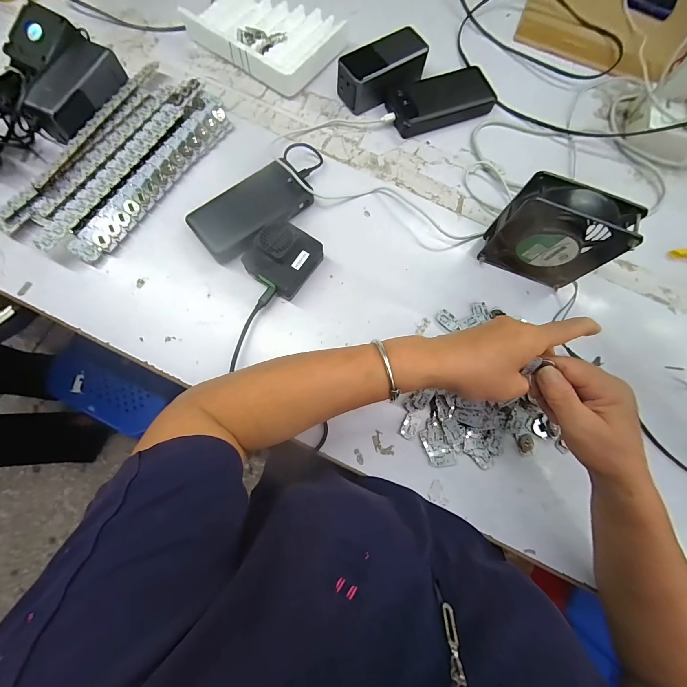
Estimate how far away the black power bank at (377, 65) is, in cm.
45.4
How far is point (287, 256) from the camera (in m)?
0.355
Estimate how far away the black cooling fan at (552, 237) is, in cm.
36.0
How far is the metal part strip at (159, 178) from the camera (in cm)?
41.2
